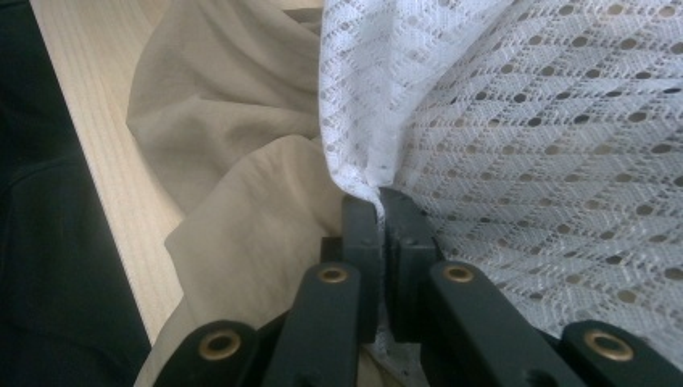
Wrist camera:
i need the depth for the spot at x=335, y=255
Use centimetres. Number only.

8.6

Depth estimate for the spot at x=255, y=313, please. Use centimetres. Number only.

12.3

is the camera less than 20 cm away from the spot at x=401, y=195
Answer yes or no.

yes

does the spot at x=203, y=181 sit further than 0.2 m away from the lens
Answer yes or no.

no

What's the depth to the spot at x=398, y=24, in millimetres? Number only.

84

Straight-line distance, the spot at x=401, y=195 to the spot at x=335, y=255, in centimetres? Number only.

2.7

